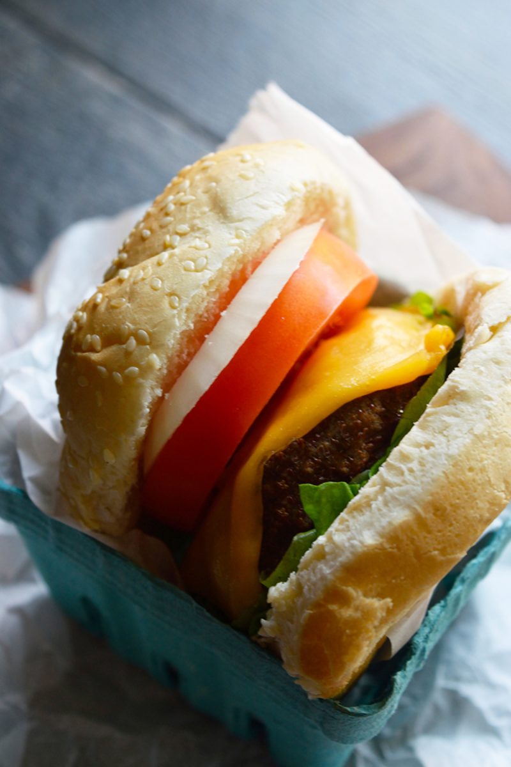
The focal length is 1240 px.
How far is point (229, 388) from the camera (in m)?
0.289
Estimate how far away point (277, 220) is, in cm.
30.1
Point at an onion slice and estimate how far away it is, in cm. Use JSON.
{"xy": [227, 336], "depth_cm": 29.1}
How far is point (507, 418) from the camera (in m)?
0.270
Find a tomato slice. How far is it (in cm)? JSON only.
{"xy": [253, 379], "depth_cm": 29.0}
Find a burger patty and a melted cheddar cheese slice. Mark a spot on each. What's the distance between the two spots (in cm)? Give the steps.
Burger patty: pixel (326, 461), depth ≈ 29.1 cm
Melted cheddar cheese slice: pixel (292, 418), depth ≈ 29.2 cm
Offset across the image ≈ 1.3 cm
Depth offset = 29.2 − 29.1 = 0.1 cm
Distance = √(offset across the image² + depth offset²) = √(1.3² + 0.1²) = 1.3 cm
